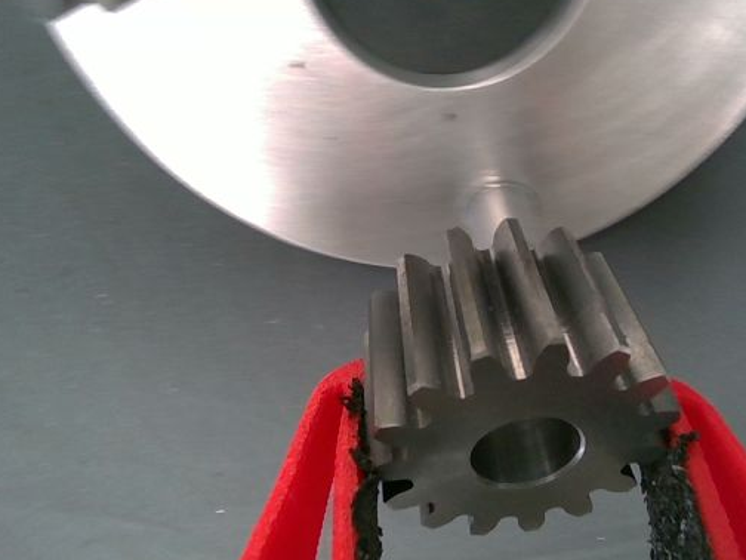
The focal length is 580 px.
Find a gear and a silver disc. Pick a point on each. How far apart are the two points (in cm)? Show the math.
Gear: pixel (518, 387), depth ≈ 6.9 cm
Silver disc: pixel (354, 157), depth ≈ 11.3 cm
Gap across the image ≈ 4.4 cm
Depth gap = 11.3 − 6.9 = 4.4 cm
Straight-line distance = √(gap across the image² + depth gap²) = √(4.4² + 4.4²) = 6.2 cm
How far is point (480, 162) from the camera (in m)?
0.115
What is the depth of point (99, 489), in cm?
18.1
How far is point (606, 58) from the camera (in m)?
0.105
